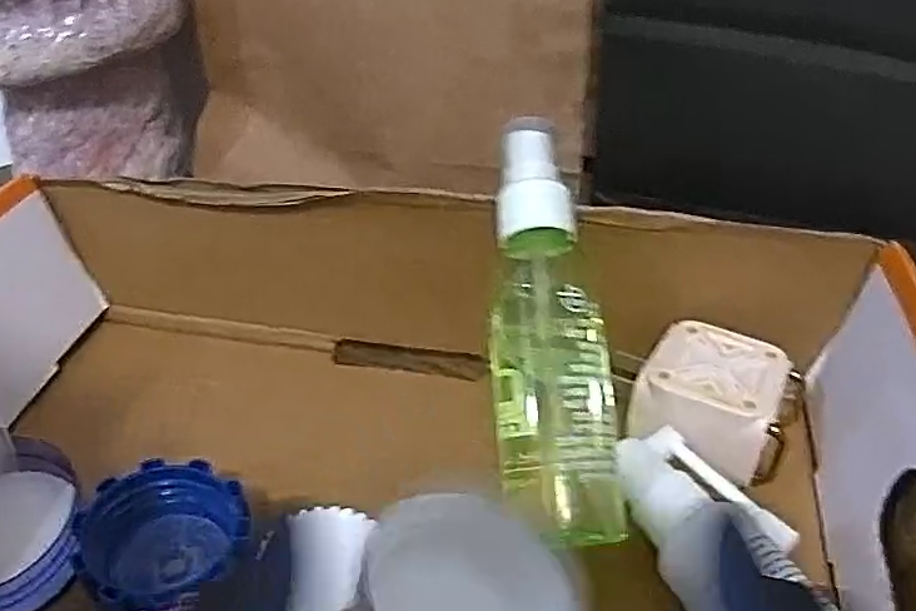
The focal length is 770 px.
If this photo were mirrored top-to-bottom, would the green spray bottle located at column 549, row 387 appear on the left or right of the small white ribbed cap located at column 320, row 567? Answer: right
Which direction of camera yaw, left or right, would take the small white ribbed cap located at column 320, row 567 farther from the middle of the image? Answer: right
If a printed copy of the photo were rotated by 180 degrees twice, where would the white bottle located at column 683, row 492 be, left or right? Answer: right
